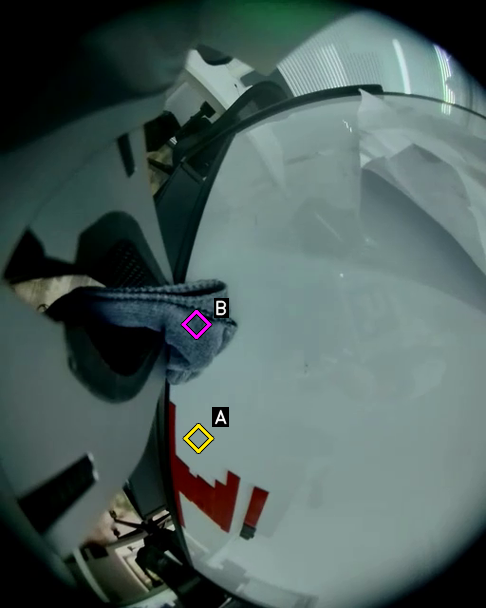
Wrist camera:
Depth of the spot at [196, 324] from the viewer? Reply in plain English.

The spot at [196, 324] is at a depth of 6.7 centimetres.

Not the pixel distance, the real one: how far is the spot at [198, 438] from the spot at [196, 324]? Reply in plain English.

As the crow flies, the spot at [198, 438] to the spot at [196, 324] is 9.3 centimetres.

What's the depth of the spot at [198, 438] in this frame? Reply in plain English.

Along the camera's viewing axis, the spot at [198, 438] is 8.4 centimetres out.

